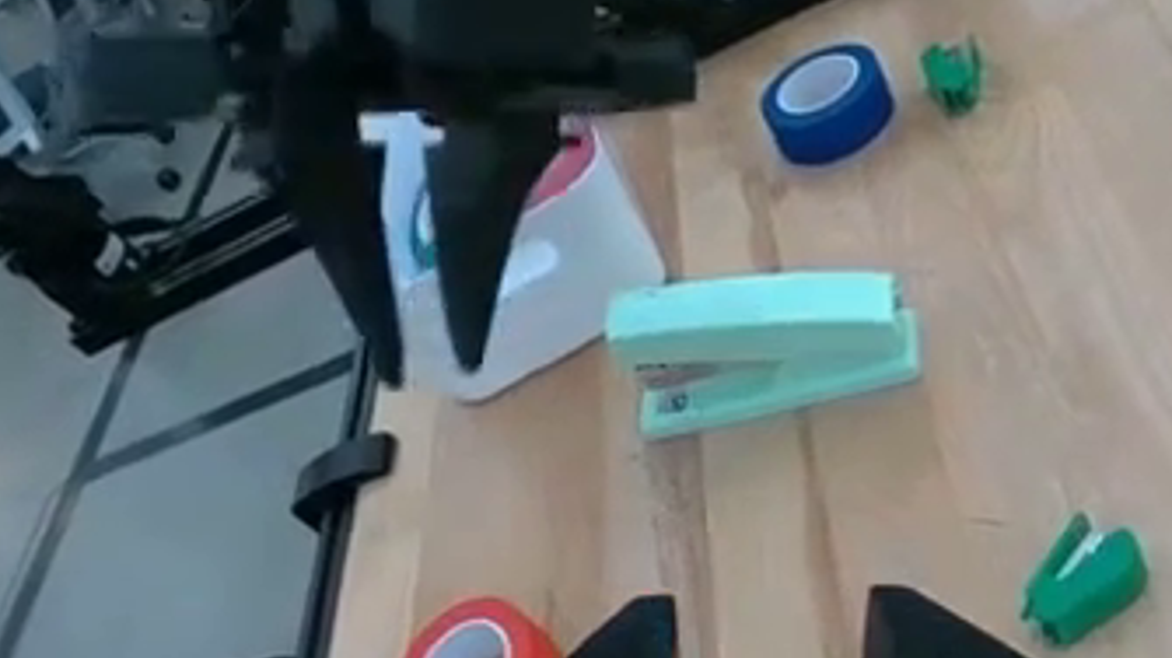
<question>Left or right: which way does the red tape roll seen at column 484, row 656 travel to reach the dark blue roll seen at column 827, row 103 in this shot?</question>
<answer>right</answer>
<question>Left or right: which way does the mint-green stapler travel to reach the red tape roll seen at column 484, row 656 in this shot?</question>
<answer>left</answer>
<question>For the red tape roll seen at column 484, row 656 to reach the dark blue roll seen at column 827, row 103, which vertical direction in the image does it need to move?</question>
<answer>up</answer>
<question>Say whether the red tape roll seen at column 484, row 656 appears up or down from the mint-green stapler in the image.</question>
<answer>down</answer>
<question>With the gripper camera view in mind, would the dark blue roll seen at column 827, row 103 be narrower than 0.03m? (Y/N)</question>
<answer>N</answer>
